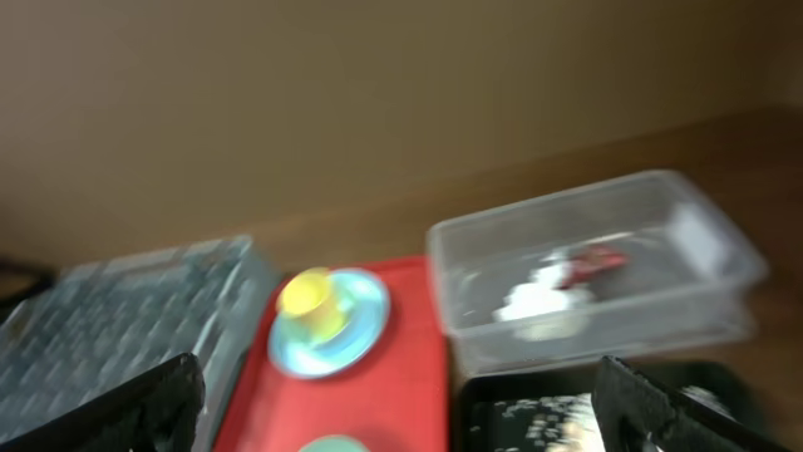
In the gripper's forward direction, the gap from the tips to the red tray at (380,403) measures 29 cm.
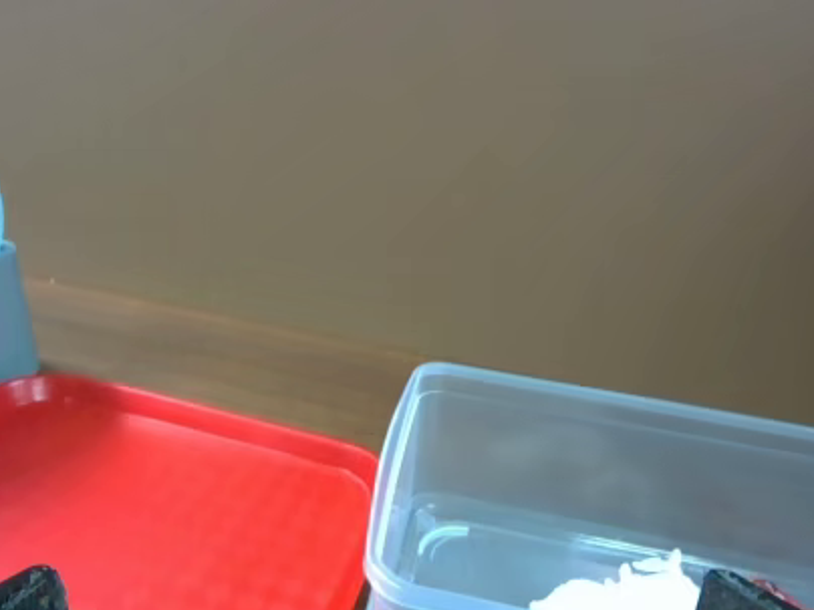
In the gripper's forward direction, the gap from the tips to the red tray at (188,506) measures 25 cm.
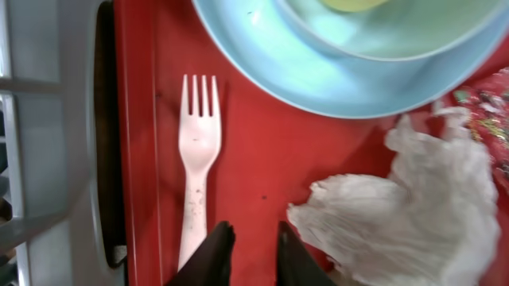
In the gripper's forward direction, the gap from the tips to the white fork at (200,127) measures 7 cm.
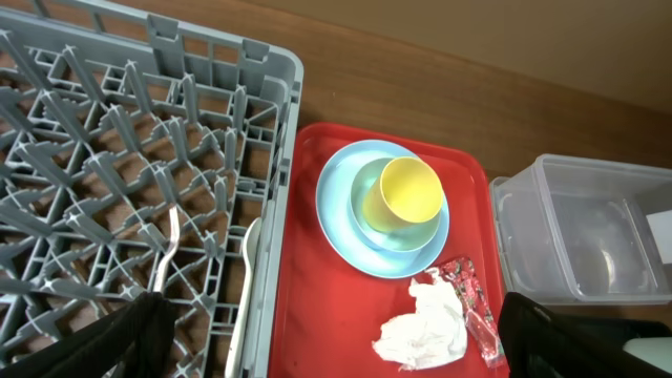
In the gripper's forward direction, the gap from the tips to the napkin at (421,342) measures 19 cm.
